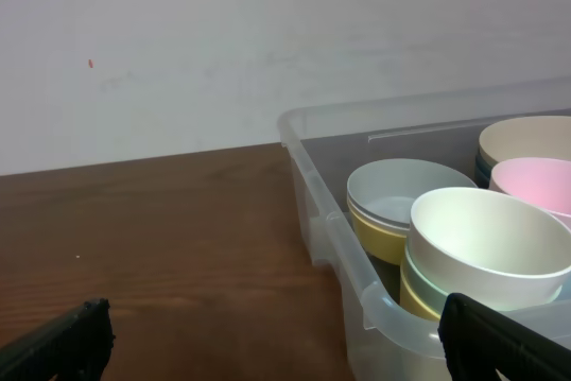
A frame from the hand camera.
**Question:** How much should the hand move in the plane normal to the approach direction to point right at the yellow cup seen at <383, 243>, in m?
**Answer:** You'd move 0.101 metres to the right and 0.103 metres down.

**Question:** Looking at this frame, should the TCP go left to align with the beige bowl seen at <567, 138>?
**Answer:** No

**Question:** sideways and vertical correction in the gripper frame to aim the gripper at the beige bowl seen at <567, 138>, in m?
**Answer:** The alignment correction needed for the beige bowl seen at <567, 138> in the gripper's frame is 0.316 metres to the right and 0.036 metres down.

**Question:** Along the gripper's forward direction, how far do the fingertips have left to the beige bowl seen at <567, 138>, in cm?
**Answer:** 28.0 centimetres along the approach axis.

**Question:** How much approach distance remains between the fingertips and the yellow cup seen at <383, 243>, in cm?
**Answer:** Approx. 18.2 centimetres.

